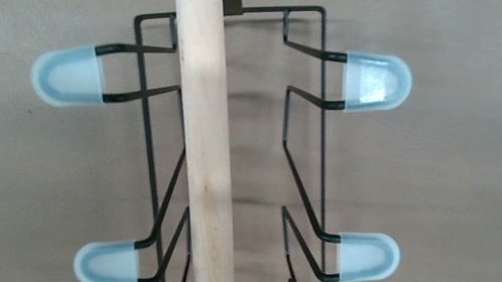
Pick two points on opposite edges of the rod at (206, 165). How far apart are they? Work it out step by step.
Actual size: about 1.4 cm
Opposite edges: (187, 167), (230, 164)
Size in the image = sqrt((230 - 187)^2 + (167 - 164)^2) = 43 px
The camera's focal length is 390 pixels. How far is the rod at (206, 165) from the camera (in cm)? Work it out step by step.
Distance from the camera = focal length * actual size / size in the image = 390 * 1.4 / 43 = 12.7 cm
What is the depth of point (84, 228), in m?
0.347
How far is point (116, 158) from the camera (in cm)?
33.0
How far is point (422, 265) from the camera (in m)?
0.340
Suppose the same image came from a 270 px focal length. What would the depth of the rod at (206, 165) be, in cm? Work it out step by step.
Distance from the camera = focal length * actual size / size in the image = 270 * 1.4 / 43 = 8.8 cm
